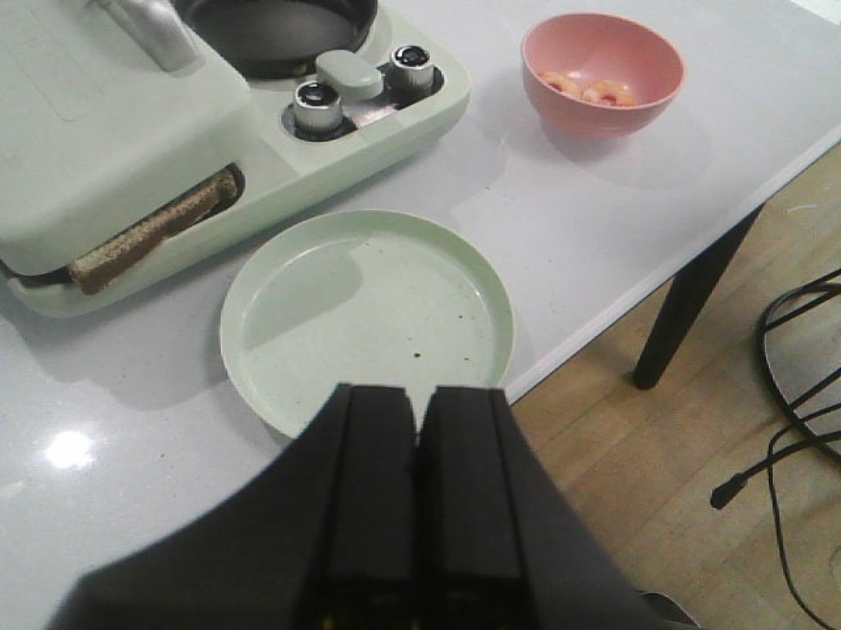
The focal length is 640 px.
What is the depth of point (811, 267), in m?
1.539
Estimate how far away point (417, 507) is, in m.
0.085
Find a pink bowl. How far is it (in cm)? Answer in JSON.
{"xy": [588, 46], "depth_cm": 58.3}
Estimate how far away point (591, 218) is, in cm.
50.3
